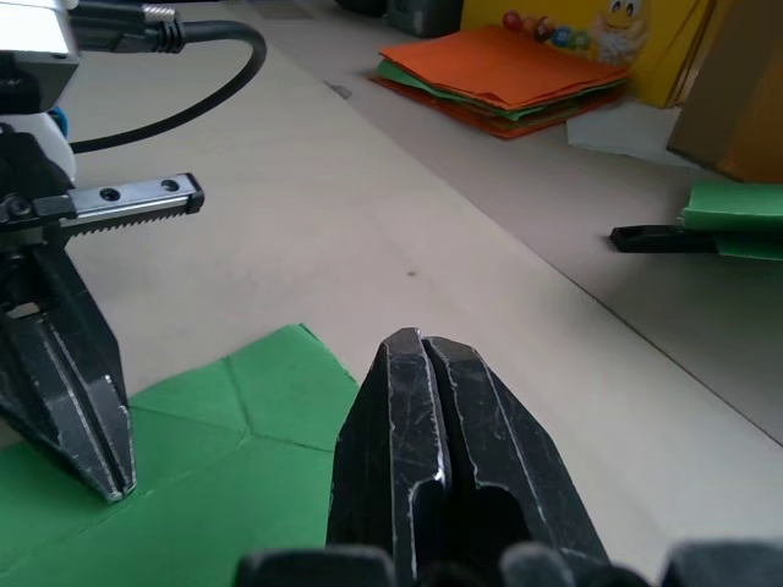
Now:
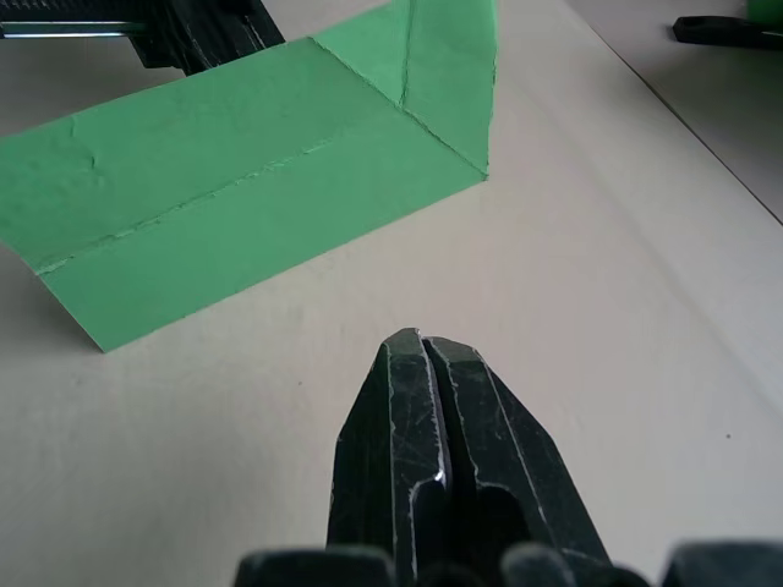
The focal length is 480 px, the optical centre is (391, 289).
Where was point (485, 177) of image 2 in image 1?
hidden
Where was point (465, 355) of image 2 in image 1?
on the gripper
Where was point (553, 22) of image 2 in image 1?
[487, 246]
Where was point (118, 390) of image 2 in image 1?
out of view
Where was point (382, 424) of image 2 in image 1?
on the gripper
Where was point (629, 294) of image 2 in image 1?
out of view
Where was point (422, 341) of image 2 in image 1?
on the gripper
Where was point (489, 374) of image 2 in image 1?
on the gripper
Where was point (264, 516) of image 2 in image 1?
out of view
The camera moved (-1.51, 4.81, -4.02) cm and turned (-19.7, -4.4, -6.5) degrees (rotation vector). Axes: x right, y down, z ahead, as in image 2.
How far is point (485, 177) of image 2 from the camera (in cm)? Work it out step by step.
Same point in image 1: hidden, so can't triangulate
Depth by eye ≈ 18.5 cm
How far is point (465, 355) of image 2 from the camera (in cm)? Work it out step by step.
Same point in image 1: it moves with the camera, so can't triangulate
Depth by eye ≈ 8.0 cm
